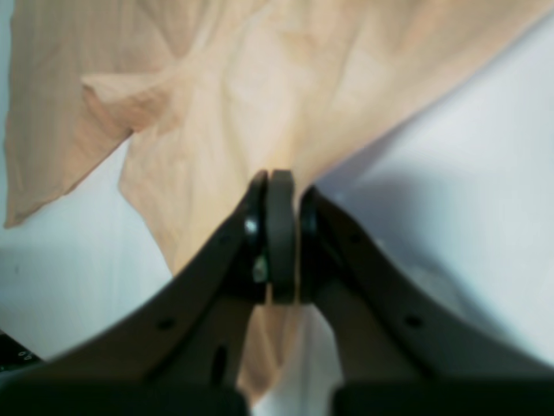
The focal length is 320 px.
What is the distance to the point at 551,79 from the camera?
0.280 ft

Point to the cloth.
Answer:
(244,98)

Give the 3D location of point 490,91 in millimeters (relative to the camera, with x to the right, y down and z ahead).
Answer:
(66, -36, 95)

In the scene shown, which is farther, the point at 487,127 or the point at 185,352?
the point at 487,127

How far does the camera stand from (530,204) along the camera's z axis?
0.088 metres

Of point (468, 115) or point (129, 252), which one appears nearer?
point (468, 115)

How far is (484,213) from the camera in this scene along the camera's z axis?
0.095 metres

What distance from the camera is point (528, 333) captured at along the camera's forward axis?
0.087 m

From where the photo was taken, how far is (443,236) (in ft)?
0.335

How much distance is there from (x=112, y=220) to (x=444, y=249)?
9.27 inches

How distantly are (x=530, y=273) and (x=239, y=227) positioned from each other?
8.5cm

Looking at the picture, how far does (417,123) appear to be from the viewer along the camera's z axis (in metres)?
0.101

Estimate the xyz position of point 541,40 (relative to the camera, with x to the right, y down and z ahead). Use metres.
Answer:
(0.076, -0.048, 0.087)

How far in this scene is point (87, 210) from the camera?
28.4 centimetres

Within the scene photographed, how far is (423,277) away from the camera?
4.12 inches

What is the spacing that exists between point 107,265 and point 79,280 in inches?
2.43

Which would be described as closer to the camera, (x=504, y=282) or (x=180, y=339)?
(x=180, y=339)
